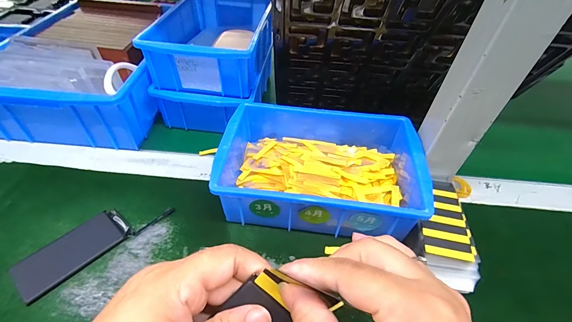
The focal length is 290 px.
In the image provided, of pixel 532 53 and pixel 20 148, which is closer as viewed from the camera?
pixel 532 53

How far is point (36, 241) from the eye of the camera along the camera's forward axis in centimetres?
27.8

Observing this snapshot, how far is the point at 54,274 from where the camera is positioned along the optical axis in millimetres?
252

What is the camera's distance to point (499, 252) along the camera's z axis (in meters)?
0.296

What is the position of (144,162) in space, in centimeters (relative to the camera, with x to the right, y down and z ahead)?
(-17.3, 0.1, 35.6)

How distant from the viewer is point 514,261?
0.292m

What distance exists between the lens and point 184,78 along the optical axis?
34.8 centimetres

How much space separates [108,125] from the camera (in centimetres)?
34.7

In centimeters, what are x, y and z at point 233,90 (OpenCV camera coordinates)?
(-6.3, -8.5, 35.4)

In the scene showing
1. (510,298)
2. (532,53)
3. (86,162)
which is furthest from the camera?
(86,162)

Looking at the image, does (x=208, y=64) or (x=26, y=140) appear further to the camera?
(x=26, y=140)

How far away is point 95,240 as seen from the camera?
0.908ft

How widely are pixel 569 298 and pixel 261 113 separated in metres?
0.350

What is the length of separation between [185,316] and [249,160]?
0.210 meters

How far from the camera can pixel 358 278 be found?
130 millimetres

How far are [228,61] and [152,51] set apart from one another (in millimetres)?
86

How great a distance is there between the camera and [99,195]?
1.028 ft

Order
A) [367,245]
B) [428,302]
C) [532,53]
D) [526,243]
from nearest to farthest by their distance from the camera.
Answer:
1. [428,302]
2. [367,245]
3. [532,53]
4. [526,243]

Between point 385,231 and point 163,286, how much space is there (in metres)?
0.200

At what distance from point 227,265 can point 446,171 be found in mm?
255

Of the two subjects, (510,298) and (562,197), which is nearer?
(510,298)

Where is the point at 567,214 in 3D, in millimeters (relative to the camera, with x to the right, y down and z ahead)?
(317, 60, 329)

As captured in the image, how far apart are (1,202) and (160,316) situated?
0.300 metres
